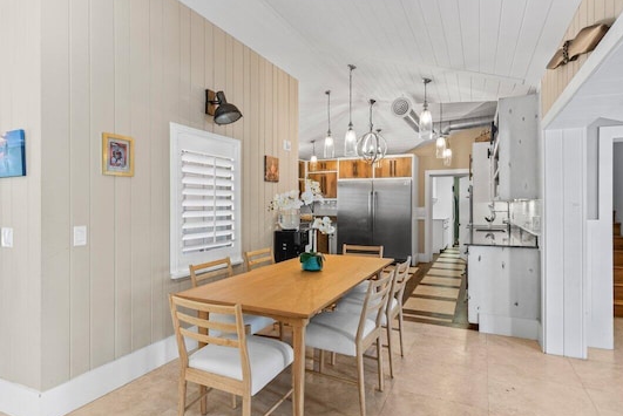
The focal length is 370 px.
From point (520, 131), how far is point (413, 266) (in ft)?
14.0

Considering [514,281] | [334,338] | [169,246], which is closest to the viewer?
[334,338]

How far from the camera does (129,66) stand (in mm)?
2558

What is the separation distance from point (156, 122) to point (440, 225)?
813cm

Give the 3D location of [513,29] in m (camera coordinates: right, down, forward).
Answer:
(1.40, -1.25, 2.61)

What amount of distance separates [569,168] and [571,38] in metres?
1.12

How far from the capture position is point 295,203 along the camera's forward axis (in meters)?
2.99

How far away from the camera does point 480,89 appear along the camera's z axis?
14.1ft

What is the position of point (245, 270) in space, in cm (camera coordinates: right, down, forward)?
(-67, 63, 376)

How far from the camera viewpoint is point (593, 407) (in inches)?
93.5

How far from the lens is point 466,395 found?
248 cm

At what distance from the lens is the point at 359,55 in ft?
12.4

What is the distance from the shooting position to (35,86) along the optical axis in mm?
2061

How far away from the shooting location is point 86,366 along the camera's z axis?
232 centimetres

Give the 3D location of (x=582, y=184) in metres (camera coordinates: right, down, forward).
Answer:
(2.19, -0.19, 3.07)

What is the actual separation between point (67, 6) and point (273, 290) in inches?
84.1

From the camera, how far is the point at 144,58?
267 cm

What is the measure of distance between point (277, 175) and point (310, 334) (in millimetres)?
2400

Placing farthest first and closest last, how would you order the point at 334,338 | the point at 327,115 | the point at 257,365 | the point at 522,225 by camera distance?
the point at 327,115, the point at 522,225, the point at 334,338, the point at 257,365

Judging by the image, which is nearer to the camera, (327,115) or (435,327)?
(435,327)

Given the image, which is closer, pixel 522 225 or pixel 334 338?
pixel 334 338

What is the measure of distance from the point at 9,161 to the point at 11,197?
0.72ft
